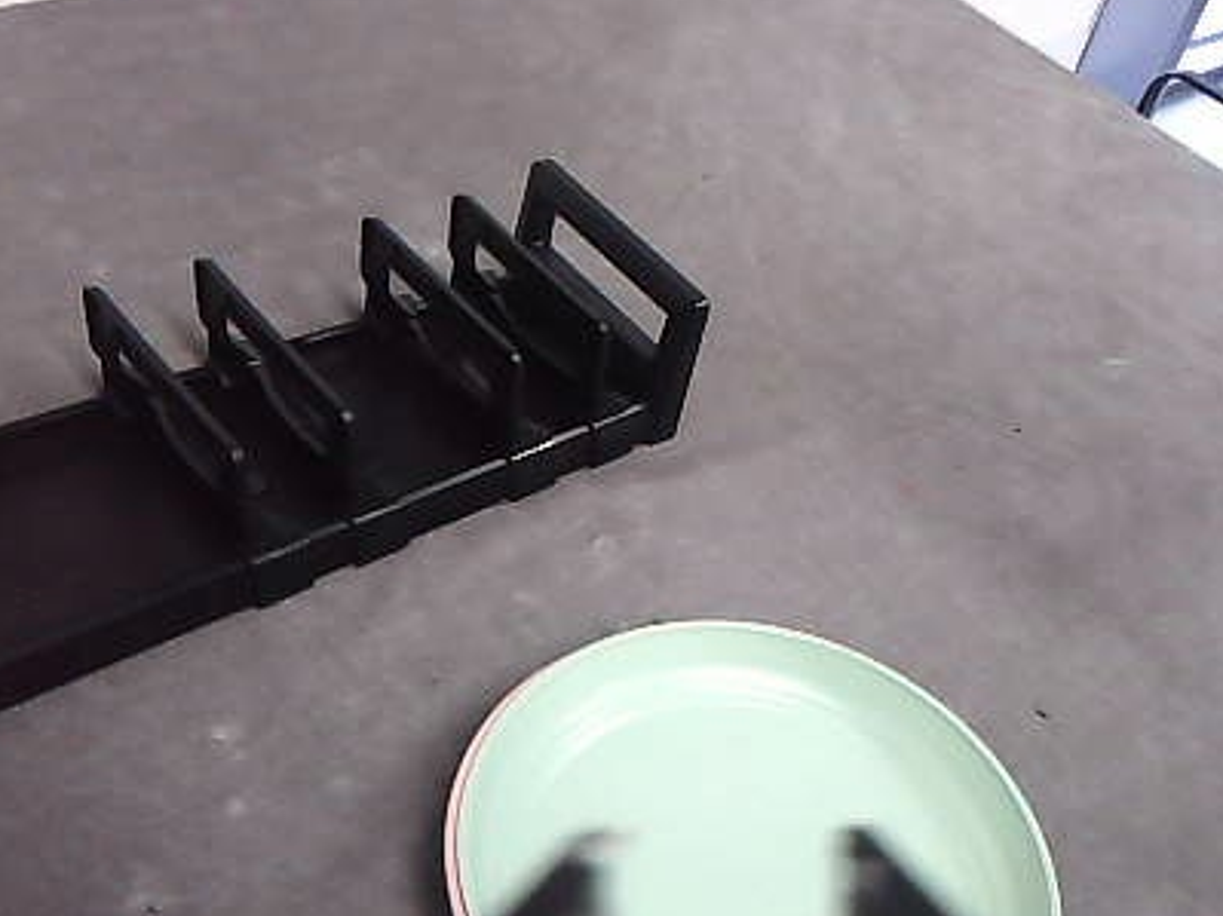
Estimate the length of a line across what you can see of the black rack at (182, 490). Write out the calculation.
Actual size ≈ 12.8 cm
Opposite edges: (98, 289), (232, 608)
Size in the image = √((232 − 98)² + (608 − 289)²) = 346 px
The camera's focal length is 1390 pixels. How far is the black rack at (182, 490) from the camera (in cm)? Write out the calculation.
Depth = focal length × actual size ÷ size in the image = 1390 × 12.8 ÷ 346 = 51.4 cm
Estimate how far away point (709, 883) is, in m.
0.484
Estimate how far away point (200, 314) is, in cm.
58.5
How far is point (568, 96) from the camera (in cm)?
84.6
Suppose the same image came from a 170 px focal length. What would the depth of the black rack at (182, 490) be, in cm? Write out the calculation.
Depth = focal length × actual size ÷ size in the image = 170 × 12.8 ÷ 346 = 6.3 cm
